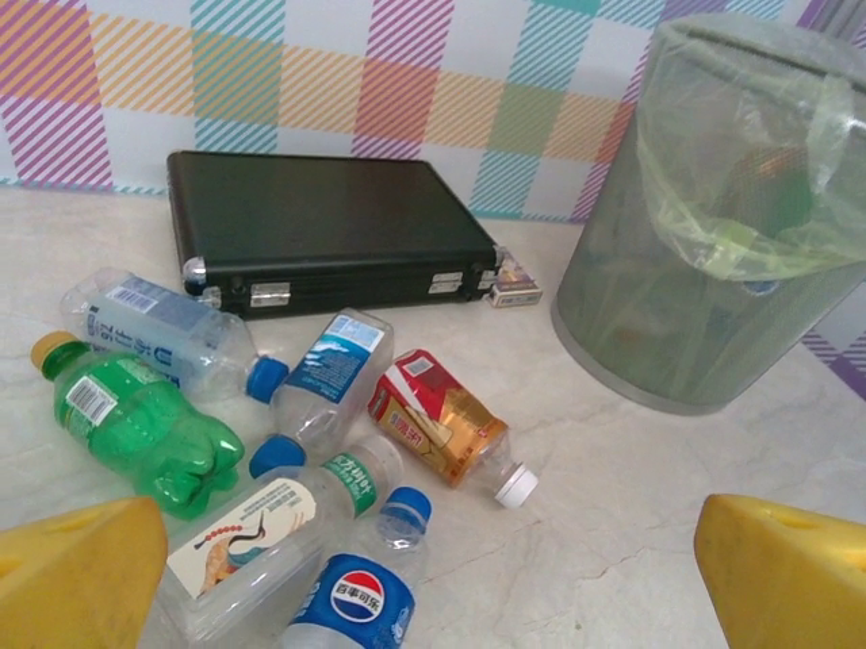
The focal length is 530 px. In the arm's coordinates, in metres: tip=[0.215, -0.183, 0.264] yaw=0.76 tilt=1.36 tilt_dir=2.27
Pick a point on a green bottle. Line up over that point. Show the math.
Green bottle: at (129, 426)
Spot straight below the gripper: below the image
Error right in the image ≈ -0.126 m
Error up in the image ≈ 0.152 m
Image right, in the arm's axes = (cos(yaw), sin(yaw)) = (cos(0.76), sin(0.76)) = (0.725, 0.689)
Image up, in the arm's axes = (-sin(yaw), cos(yaw)) = (-0.689, 0.725)
Move = error right × image right + error up × image up = -0.126 × (0.725, 0.689) + 0.152 × (-0.689, 0.725) = (-0.196, 0.023) m
Target = tip + move = (0.215, -0.183) + (-0.196, 0.023) = (0.019, -0.160) m
Length of the move = √((-0.196)² + 0.023²) = 0.197 m
Lined up already (within 0.02 m)? 0.197 ≥ 0.02, so no
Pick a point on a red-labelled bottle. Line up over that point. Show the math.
Red-labelled bottle: at (440, 426)
Spot straight below the gripper: below the image
Error right in the image ≈ 0.061 m
Error up in the image ≈ 0.193 m
Image right, in the arm's axes = (cos(yaw), sin(yaw)) = (cos(0.76), sin(0.76)) = (0.725, 0.689)
Image up, in the arm's axes = (-sin(yaw), cos(yaw)) = (-0.689, 0.725)
Move = error right × image right + error up × image up = 0.061 × (0.725, 0.689) + 0.193 × (-0.689, 0.725) = (-0.089, 0.182) m
Target = tip + move = (0.215, -0.183) + (-0.089, 0.182) = (0.126, -0.001) m
Length of the move = √((-0.089)² + 0.182²) = 0.203 m
Lined up already (within 0.02 m)? 0.203 ≥ 0.02, so no
